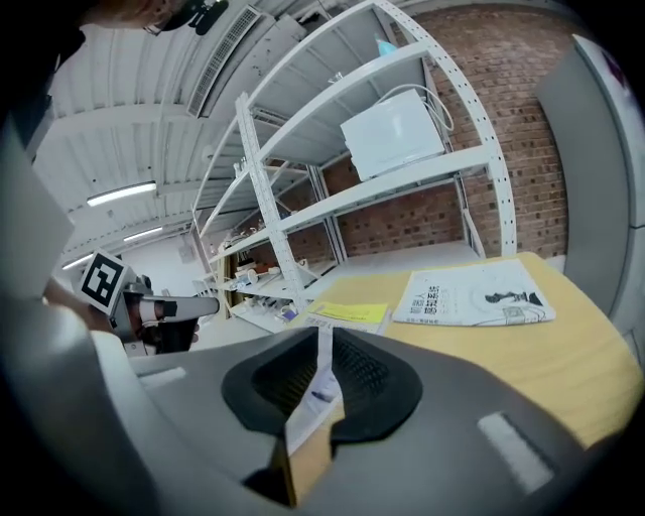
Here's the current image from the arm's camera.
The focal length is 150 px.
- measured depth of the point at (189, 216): 3.877 meters
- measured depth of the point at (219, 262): 2.388 meters
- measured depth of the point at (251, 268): 1.992 meters
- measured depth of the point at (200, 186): 2.630 meters
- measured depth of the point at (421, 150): 0.364 meters
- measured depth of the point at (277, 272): 1.545 meters
